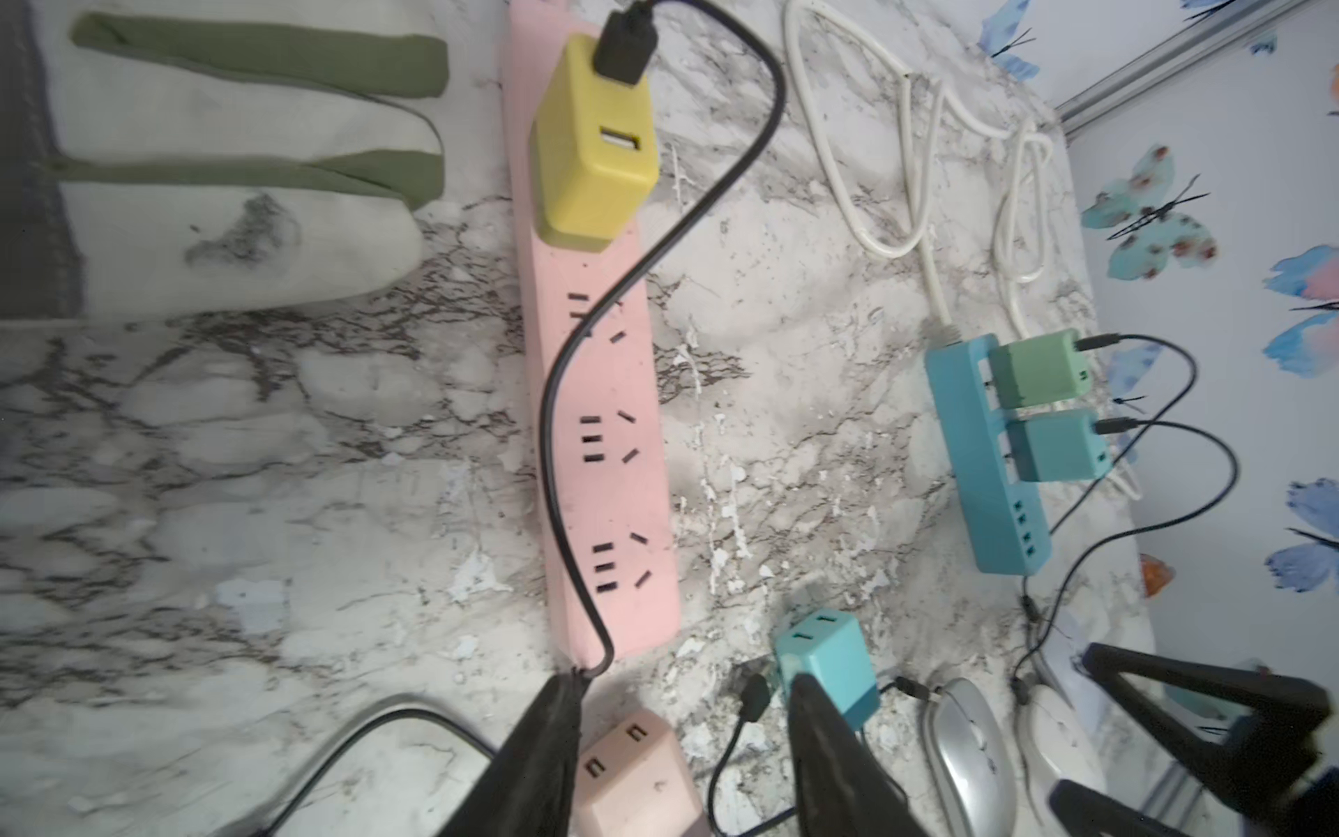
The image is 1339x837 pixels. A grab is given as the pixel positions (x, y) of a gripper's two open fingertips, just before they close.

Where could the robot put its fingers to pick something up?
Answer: [[802, 591], [826, 741]]

